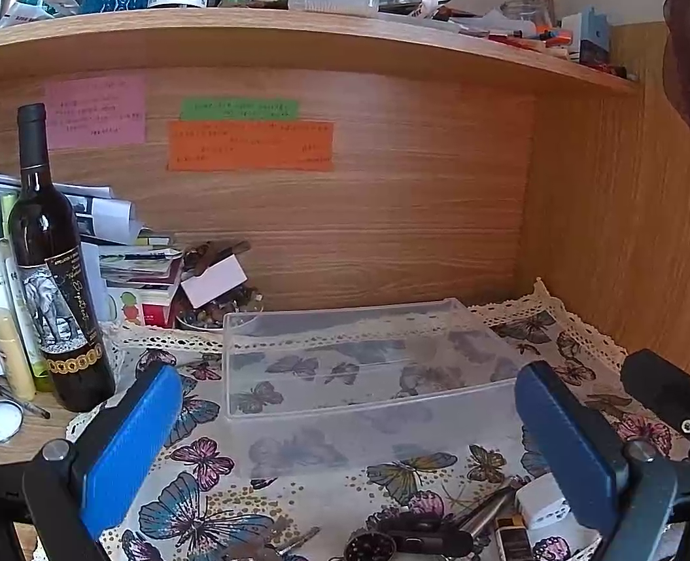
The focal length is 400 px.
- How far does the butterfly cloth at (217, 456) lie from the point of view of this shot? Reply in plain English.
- From the lens, the butterfly cloth at (217, 456) is about 30.0 centimeters away.
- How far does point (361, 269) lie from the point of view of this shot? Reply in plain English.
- From the lens, point (361, 269) is about 56.2 centimeters away.
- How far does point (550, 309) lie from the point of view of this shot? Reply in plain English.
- From the lens, point (550, 309) is about 52.7 centimeters away.
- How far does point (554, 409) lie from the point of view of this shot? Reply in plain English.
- From the lens, point (554, 409) is about 8.4 centimeters away.
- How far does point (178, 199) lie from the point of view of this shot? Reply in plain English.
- From the lens, point (178, 199) is about 46.1 centimeters away.
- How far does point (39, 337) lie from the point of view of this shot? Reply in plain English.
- From the lens, point (39, 337) is about 28.6 centimeters away.
